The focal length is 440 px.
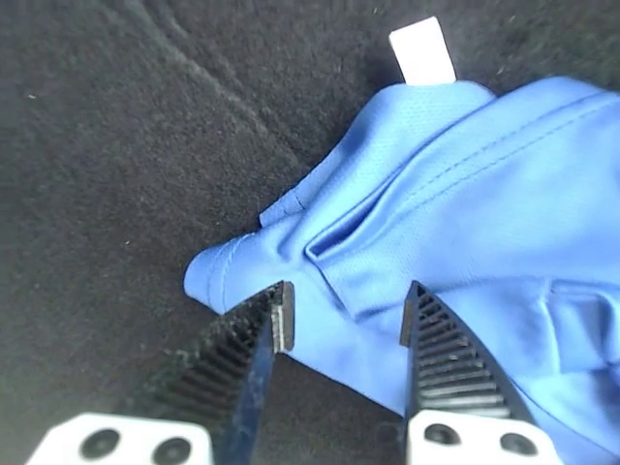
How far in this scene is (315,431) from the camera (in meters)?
0.200

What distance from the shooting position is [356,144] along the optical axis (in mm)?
139

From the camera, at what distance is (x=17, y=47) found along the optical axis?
0.501 feet

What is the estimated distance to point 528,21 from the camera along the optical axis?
144mm

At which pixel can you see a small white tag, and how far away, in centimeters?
(423,50), 14.8 centimeters

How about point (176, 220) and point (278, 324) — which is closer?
point (278, 324)

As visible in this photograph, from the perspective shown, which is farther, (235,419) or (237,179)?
(237,179)

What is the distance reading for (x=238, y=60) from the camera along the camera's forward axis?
0.498 ft

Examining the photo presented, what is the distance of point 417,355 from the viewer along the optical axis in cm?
9.7

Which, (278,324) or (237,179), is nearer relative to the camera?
(278,324)

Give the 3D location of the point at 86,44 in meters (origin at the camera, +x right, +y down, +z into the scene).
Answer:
(-0.075, -0.063, 0.152)

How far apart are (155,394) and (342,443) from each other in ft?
0.463

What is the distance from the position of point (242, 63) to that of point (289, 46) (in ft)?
0.056

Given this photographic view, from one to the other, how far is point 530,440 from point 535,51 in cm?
12.5

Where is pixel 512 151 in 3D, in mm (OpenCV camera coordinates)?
(59, -21, 125)

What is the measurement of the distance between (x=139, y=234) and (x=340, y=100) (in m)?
0.093

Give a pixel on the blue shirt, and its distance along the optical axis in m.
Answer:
[466,223], 0.131 m

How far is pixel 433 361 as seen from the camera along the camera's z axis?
0.095 m

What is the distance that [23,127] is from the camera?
0.531 ft
